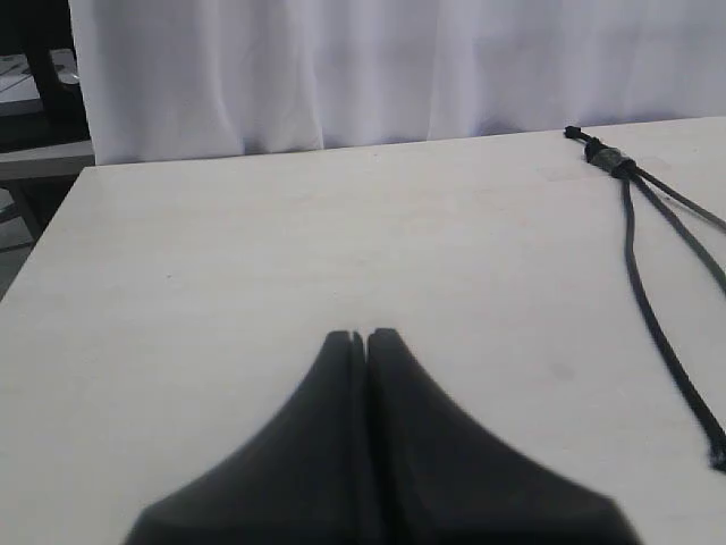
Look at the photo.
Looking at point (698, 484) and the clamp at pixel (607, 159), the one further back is the clamp at pixel (607, 159).
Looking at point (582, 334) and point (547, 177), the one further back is point (547, 177).
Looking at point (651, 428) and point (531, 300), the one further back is point (531, 300).
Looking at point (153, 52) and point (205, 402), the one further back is point (153, 52).
